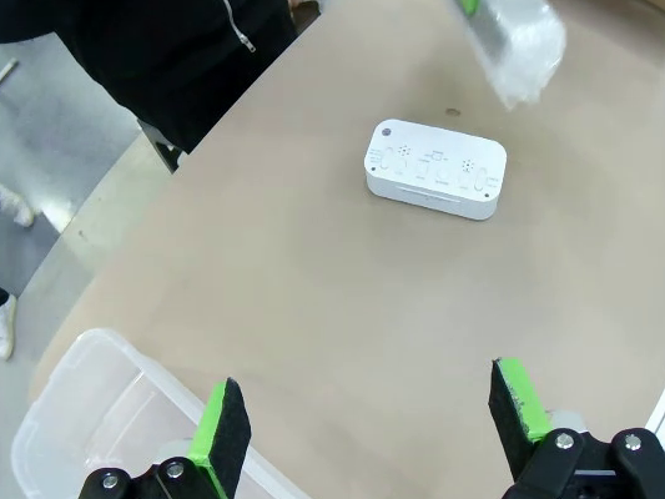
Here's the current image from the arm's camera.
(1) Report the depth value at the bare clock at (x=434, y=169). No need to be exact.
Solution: about 0.42 m
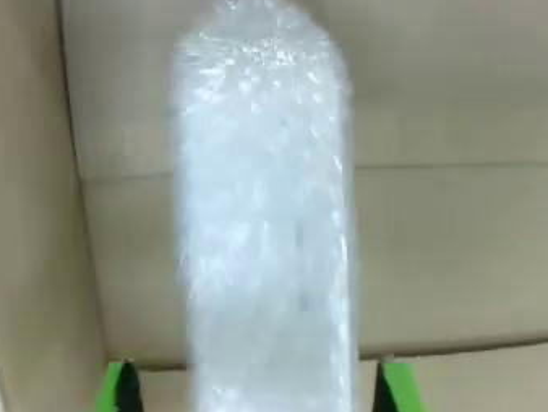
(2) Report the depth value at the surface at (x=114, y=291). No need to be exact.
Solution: about 0.27 m
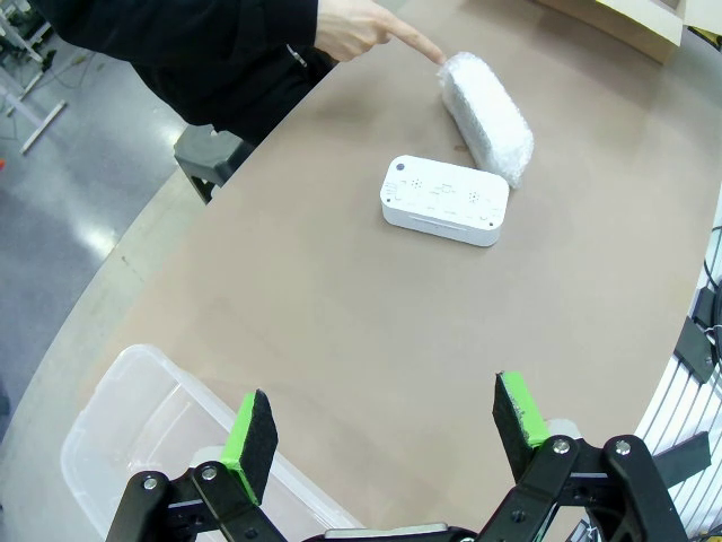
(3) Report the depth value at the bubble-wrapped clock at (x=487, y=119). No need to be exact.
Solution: about 0.41 m
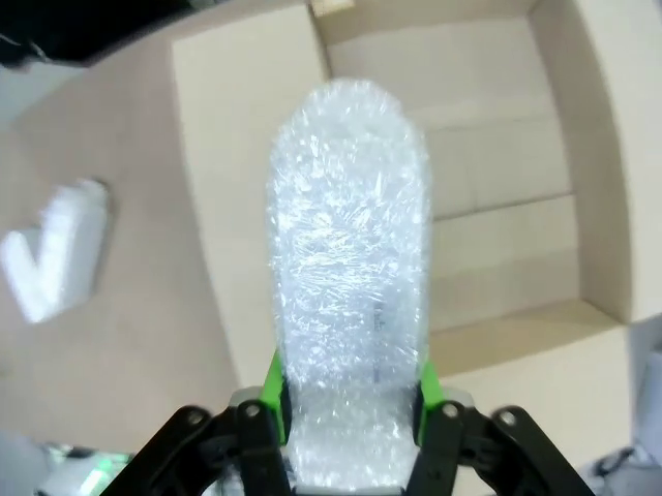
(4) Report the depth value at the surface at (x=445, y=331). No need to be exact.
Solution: about 0.40 m
